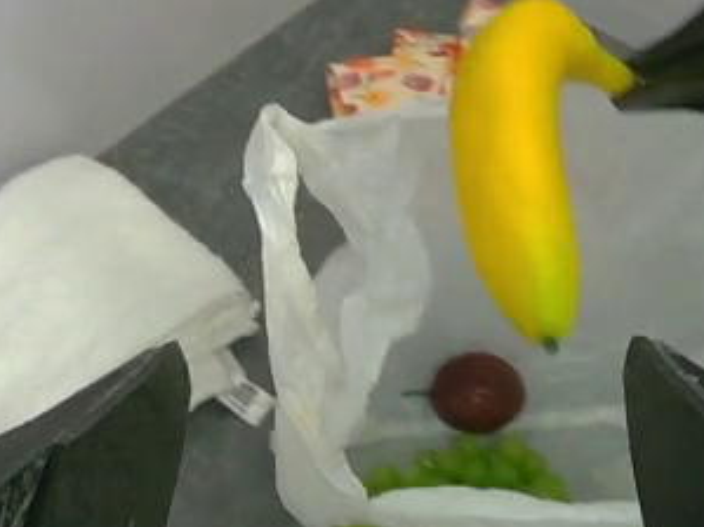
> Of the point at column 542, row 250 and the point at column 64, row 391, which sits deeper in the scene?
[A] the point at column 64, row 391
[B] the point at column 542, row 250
A
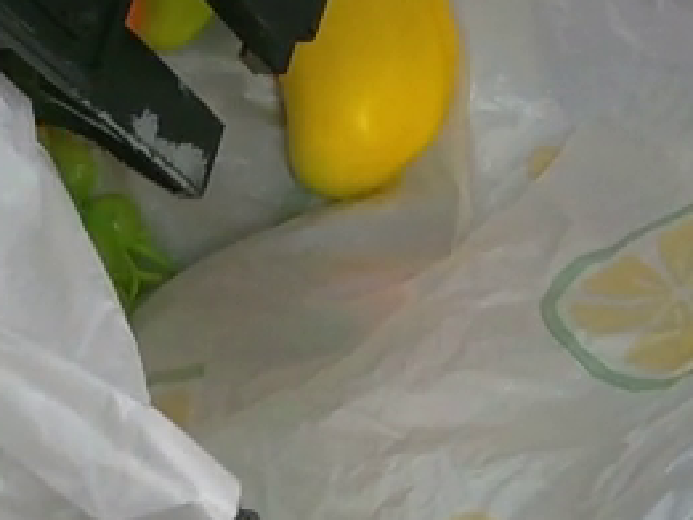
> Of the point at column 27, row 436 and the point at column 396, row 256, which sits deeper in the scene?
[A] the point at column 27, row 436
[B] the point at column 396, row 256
B
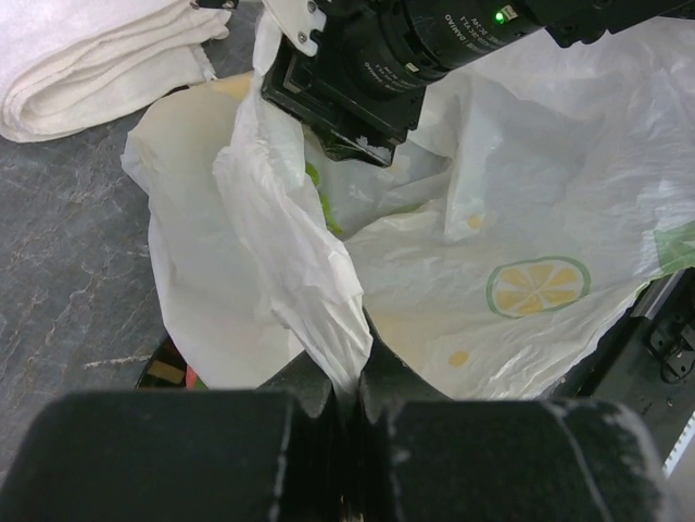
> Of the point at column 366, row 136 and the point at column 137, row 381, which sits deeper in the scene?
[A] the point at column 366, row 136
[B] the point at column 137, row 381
B
